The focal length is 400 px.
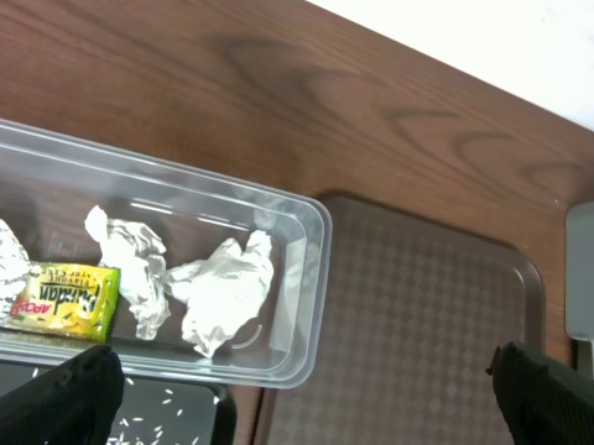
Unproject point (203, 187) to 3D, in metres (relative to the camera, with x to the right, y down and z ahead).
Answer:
(-0.067, -0.025, 0.290)

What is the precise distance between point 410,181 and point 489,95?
0.600 feet

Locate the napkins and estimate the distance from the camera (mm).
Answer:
(220, 297), 323 mm

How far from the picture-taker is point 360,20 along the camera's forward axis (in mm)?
467

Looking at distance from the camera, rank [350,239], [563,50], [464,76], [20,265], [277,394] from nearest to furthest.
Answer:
[20,265] < [277,394] < [350,239] < [563,50] < [464,76]

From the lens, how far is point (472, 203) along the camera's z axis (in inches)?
18.35

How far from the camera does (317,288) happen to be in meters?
0.283

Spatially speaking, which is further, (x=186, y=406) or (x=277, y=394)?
(x=277, y=394)

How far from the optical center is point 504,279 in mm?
454

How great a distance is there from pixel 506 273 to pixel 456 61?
267 millimetres

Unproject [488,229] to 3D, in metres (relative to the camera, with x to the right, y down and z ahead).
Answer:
(0.224, 0.008, 0.466)

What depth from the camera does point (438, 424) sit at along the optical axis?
39.0 cm

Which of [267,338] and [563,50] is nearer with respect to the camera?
[267,338]

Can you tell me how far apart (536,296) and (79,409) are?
493mm

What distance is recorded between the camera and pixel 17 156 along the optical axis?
284 mm

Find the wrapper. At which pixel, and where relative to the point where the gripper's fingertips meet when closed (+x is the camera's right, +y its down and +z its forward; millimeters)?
[68, 303], offset (-175, 28, 213)

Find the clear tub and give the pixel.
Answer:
(154, 173)

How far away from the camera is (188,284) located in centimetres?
32.1

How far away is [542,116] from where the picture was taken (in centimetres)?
53.6

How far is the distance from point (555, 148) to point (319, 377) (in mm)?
437
